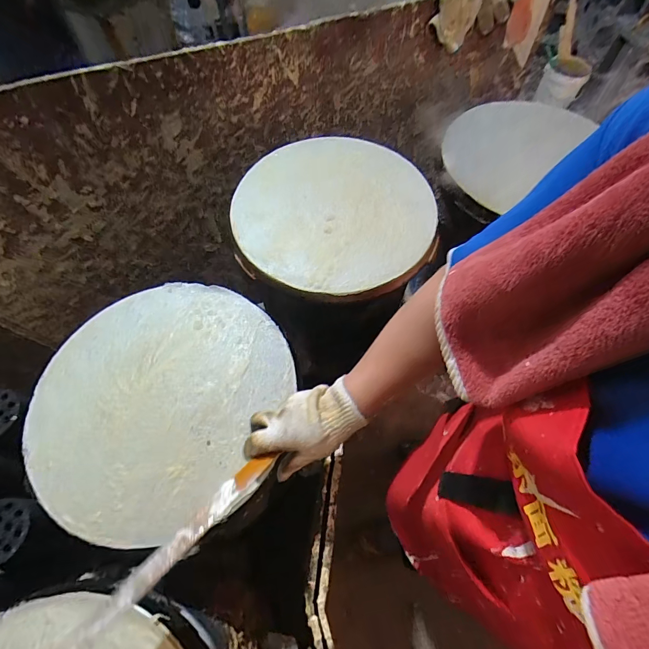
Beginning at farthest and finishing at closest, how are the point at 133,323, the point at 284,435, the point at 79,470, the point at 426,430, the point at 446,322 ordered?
1. the point at 426,430
2. the point at 133,323
3. the point at 79,470
4. the point at 284,435
5. the point at 446,322

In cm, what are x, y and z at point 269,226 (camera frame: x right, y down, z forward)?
(-10.1, -18.2, 67.3)

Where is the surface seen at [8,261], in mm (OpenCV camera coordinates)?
(-807, -161, 929)

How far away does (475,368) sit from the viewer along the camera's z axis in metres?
0.30

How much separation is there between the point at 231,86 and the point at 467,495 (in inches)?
34.61

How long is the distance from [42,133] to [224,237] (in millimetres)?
506

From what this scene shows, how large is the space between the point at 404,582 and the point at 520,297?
116.2 cm

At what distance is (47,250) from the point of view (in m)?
0.95

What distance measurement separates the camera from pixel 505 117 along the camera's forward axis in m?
0.80

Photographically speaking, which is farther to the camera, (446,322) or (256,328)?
(256,328)

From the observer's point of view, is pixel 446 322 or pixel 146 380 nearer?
pixel 446 322

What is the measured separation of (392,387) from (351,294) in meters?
0.23

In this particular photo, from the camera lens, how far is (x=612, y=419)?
22.4 centimetres

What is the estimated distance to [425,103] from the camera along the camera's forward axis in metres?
1.01

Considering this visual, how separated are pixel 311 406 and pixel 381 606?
0.98 meters

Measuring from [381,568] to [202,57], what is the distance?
1.38 meters

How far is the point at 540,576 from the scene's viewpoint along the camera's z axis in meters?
0.35

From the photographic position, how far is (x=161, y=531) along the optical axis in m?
0.46

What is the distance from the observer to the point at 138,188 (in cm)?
89.9

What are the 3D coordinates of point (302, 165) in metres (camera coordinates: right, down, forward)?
(-0.046, -0.327, 0.751)

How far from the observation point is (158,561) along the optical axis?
1.223ft

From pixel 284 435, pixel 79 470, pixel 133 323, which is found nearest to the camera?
pixel 284 435
